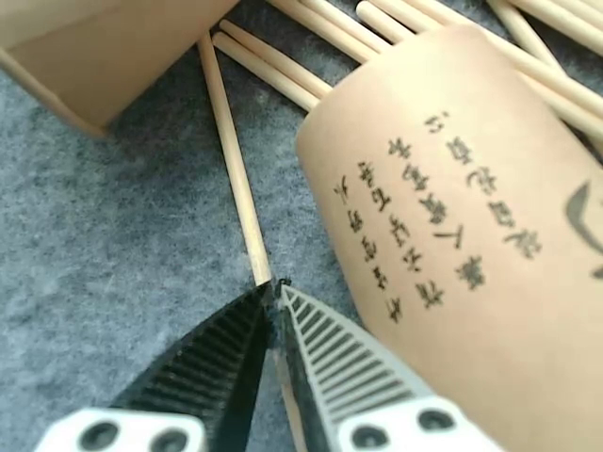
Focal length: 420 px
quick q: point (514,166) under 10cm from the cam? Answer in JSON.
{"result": true}
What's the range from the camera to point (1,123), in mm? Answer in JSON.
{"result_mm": 151}
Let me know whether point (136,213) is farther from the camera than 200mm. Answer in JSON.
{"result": false}
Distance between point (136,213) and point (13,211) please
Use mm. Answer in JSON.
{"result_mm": 43}
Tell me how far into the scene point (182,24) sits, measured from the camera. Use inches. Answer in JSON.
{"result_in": 4.5}
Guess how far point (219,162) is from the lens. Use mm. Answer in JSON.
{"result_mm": 143}
